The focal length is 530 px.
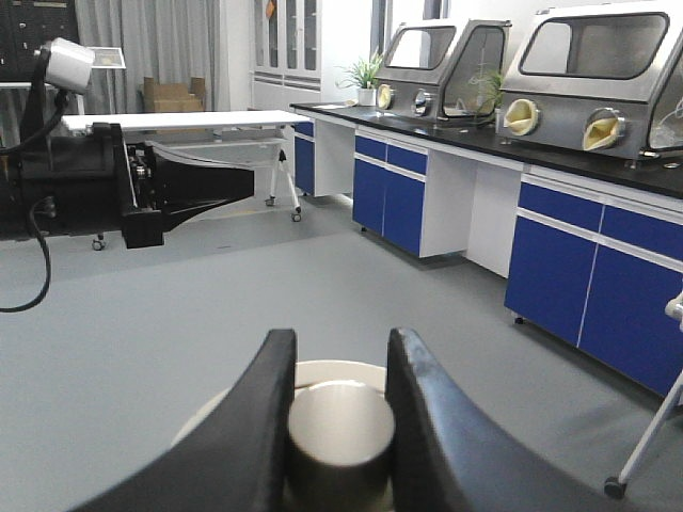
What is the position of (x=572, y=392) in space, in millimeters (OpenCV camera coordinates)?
(834, 554, 1902)

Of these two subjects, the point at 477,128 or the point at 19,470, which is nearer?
the point at 19,470

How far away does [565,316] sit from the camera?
204.4cm

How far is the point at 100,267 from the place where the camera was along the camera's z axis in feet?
9.340

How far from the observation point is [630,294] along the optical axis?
1795 millimetres

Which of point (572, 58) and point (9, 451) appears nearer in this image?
point (9, 451)

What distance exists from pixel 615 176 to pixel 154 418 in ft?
5.564

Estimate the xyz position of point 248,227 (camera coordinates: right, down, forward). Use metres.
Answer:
(-0.623, -0.071, 3.548)

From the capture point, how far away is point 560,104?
2106 mm

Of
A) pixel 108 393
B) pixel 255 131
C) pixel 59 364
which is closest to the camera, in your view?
pixel 108 393

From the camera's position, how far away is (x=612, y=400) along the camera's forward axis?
73.30 inches

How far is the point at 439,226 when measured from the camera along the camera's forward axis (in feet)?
9.238

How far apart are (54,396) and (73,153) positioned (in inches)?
69.18

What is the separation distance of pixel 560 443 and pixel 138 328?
1656 mm

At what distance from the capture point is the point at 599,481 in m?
1.495

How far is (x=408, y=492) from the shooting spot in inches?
3.72

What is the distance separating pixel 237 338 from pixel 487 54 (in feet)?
6.499

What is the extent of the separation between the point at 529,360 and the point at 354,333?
27.71 inches

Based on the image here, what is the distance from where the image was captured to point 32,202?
0.303m

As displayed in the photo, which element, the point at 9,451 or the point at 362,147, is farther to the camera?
the point at 362,147

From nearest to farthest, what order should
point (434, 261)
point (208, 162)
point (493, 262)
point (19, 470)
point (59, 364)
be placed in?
1. point (208, 162)
2. point (19, 470)
3. point (59, 364)
4. point (493, 262)
5. point (434, 261)

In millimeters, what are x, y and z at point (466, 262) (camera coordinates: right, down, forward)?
(724, 142, 3007)

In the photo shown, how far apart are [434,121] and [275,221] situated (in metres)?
1.393
